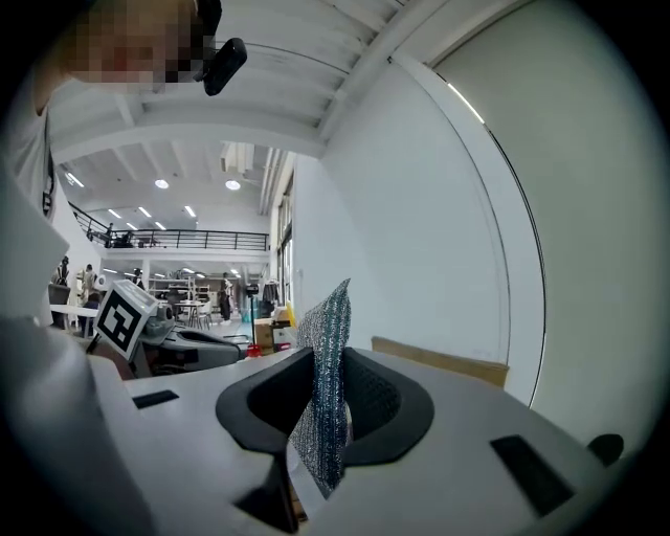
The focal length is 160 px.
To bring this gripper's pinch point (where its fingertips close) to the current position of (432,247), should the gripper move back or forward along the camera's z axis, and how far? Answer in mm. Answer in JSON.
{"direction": "forward", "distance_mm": 425}

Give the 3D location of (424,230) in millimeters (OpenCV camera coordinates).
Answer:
(356, -145, 564)

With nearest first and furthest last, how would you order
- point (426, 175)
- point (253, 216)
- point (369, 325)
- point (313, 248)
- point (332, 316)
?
1. point (332, 316)
2. point (426, 175)
3. point (369, 325)
4. point (313, 248)
5. point (253, 216)

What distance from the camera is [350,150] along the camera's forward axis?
105.0 cm

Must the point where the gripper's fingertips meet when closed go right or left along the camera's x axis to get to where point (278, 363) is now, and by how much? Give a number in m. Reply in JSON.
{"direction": "left", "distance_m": 0.023}

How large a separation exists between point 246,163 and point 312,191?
4.05 m

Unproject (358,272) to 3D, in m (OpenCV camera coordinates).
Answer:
(0.148, 0.030, 0.935)

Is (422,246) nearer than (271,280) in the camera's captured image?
Yes

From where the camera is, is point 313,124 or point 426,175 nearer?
point 426,175

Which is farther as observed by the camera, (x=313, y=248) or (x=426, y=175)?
(x=313, y=248)

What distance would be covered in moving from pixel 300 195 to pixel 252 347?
6.677 feet

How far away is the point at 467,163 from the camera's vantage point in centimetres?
39.0

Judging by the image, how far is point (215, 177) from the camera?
13.268 ft

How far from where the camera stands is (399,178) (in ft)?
2.20

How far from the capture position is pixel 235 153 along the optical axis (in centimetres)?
352.8

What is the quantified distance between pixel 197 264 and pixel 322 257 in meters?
5.99

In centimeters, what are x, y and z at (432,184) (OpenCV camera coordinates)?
(38.9, -32.7, 52.1)

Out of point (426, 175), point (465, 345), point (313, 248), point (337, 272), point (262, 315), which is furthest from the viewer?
point (262, 315)

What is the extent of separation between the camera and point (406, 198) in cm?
63.9

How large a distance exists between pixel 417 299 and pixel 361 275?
1.248 feet

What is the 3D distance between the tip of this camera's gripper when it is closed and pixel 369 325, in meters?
0.79

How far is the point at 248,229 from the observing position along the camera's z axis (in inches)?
218.14

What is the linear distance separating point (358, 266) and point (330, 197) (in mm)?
747

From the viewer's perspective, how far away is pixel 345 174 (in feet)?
3.62

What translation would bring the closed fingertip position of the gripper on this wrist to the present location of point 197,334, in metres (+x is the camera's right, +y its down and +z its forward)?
(-0.206, 0.051, 0.085)

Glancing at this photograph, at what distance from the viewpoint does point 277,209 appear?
18.335ft

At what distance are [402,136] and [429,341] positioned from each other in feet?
3.11
